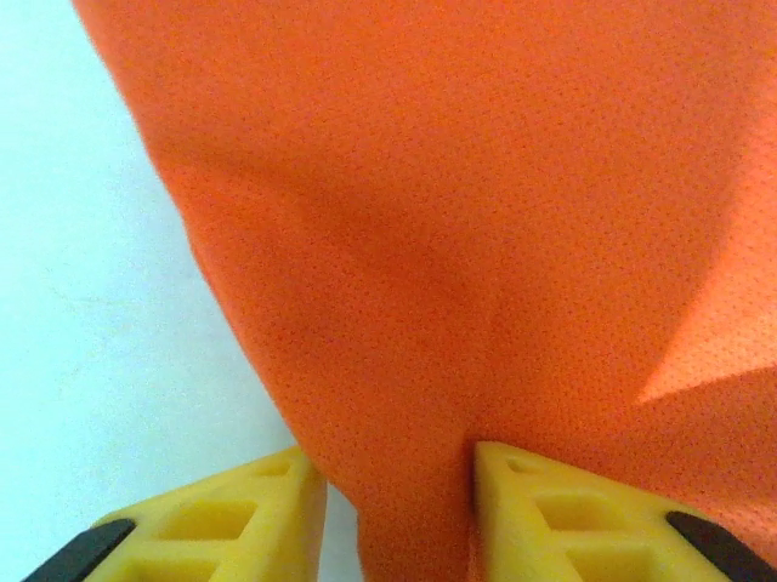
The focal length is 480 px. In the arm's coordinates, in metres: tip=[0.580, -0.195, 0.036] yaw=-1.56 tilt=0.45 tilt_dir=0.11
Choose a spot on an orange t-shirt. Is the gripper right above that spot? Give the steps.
Orange t-shirt: at (486, 218)
Going straight down, the gripper lands at: (397, 467)
Gap right in the image ≈ 0.017 m
Gap up in the image ≈ 0.047 m
Image right, in the arm's axes = (cos(yaw), sin(yaw)) = (cos(-1.56), sin(-1.56)) = (0.011, -1.000)
Image up, in the arm's axes = (-sin(yaw), cos(yaw)) = (1.000, 0.011)
Move = gap right * image right + gap up * image up = 0.017 * (0.011, -1.000) + 0.047 * (1.000, 0.011) = (0.047, -0.016) m
Target = tip + move = (0.580, -0.195) + (0.047, -0.016) = (0.627, -0.211) m
Length of the move = sqrt(0.047^2 + (-0.016)^2) = 0.050 m
Lined up (within 0.02 m)? 0.050 >= 0.02, so no
